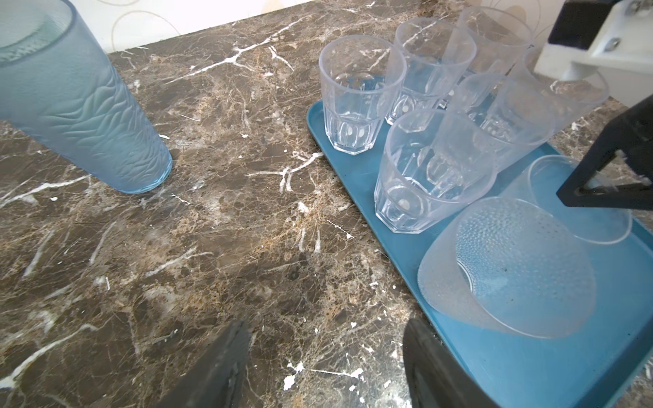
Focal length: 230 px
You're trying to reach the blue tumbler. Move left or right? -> To line up with the blue tumbler, the gripper must shift left.
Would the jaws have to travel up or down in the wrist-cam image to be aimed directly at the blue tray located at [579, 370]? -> In the wrist camera frame, the gripper points at the blue tray by going down.
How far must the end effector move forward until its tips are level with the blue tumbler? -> The approach-axis offset between the TCP and the blue tumbler is 0.104 m.
